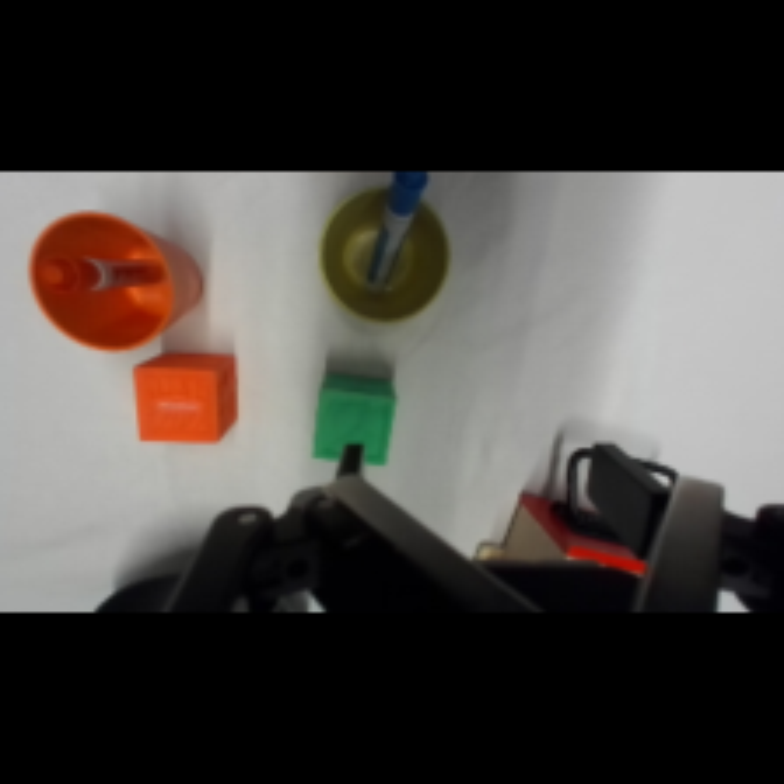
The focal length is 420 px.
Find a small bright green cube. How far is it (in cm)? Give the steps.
Position in the image: (355, 411)
Edges: (316, 414), (389, 423)
Span in pixels = √((389 - 316)² + (423 - 414)²) = 74 px
Real span ≈ 5.4 cm
Distance = focal length × real span / span in pixels = 420 × 5.4 / 74 = 30.6 cm
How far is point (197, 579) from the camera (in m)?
0.08
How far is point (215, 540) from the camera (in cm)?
9.1
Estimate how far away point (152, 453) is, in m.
0.36
